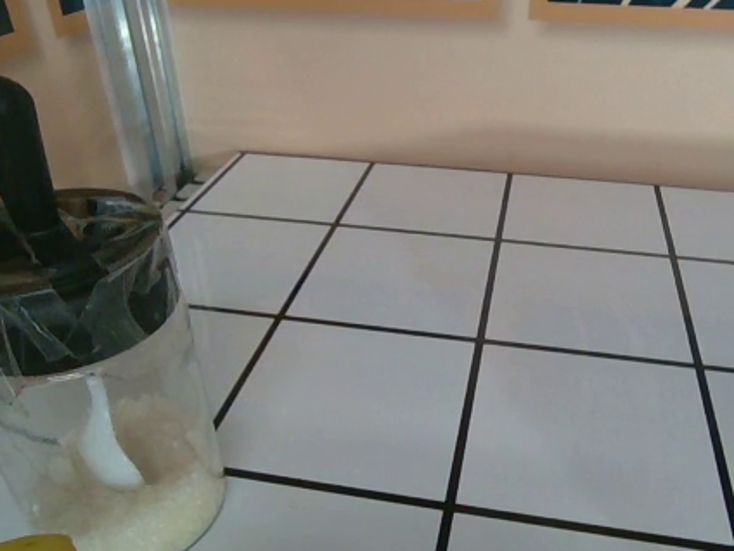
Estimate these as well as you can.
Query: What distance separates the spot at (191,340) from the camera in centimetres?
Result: 21.8
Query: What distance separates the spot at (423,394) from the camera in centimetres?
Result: 28.9
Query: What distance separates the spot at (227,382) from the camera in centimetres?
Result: 30.1
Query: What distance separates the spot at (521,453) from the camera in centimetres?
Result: 25.8
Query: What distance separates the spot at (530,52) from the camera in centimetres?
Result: 44.8
